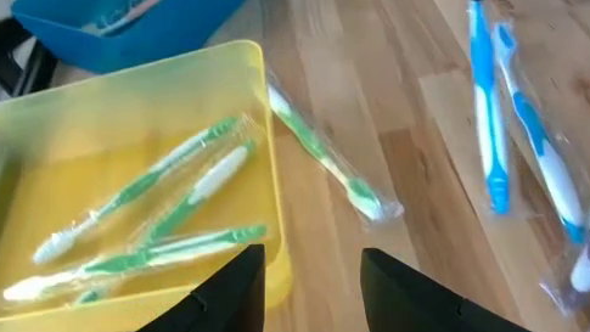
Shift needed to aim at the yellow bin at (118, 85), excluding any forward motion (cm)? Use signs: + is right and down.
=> -13.5, -3.7
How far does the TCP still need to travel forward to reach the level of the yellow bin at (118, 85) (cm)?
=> 22.1
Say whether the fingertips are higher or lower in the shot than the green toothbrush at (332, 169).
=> lower
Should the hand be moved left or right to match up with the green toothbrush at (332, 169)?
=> right
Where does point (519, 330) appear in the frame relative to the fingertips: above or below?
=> below
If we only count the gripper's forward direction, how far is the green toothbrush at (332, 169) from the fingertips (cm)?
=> 17.8
